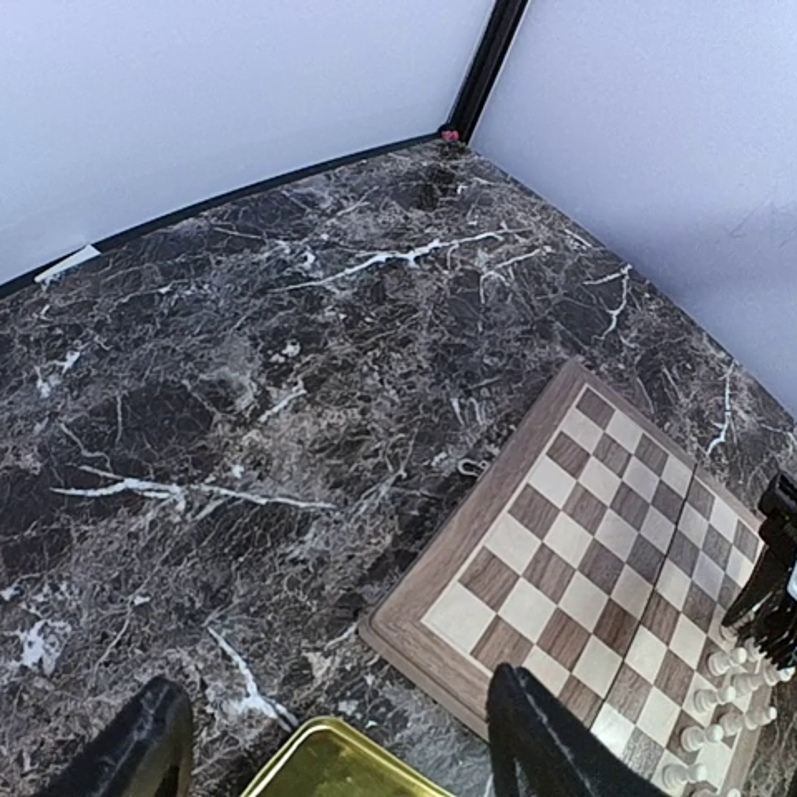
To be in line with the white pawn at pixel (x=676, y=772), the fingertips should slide 21 cm right.
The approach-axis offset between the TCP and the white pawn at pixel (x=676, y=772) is 7 cm.
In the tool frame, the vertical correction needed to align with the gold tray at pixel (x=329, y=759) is 18 cm down.
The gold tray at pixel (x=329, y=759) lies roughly 21 cm from the fingertips.
